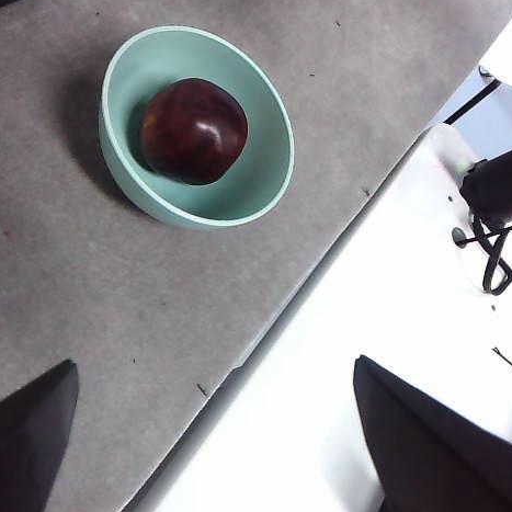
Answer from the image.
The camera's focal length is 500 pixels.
What depth would a depth sensor at the camera report for the apple near x=193, y=125?
[A] 38.8 centimetres [B] 19.5 centimetres [C] 27.5 centimetres
-> C
pointing at the apple near x=193, y=125: required horizontal and vertical move
[A] left 1.4 centimetres, up 4.0 centimetres [B] left 1.4 centimetres, down 4.0 centimetres
-> A
